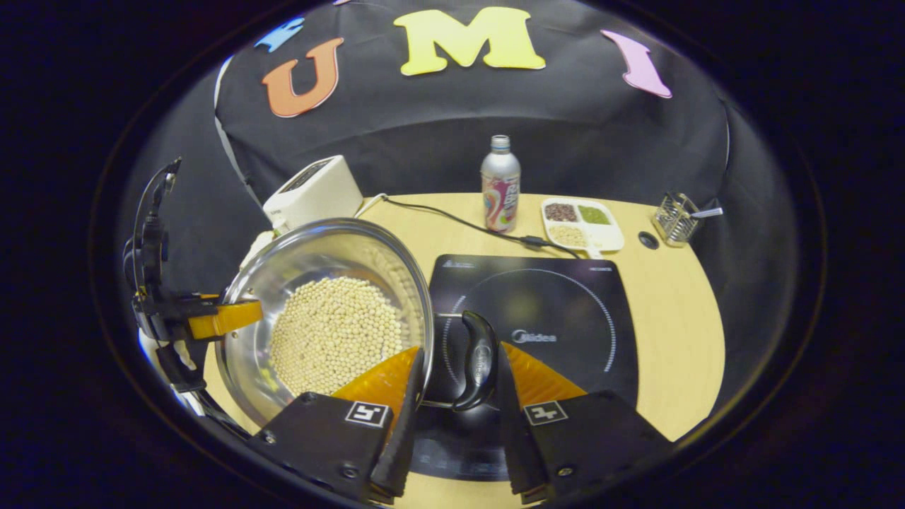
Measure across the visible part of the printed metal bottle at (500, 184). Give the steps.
Actual size ≈ 6.4 cm
Opposite edges: (481, 184), (520, 184)
Apparent size = 520 − 481 = 39 px
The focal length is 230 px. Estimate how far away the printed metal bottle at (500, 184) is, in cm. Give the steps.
Distance from the camera = focal length × actual size / apparent size = 230 × 6.4 / 39 = 37.7 cm
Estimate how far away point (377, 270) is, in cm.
23.3
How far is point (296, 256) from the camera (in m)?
0.242
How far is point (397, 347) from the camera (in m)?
0.196
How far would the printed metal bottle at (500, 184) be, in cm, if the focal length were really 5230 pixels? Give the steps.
Distance from the camera = focal length × actual size / apparent size = 5230 × 6.4 / 39 = 858.3 cm
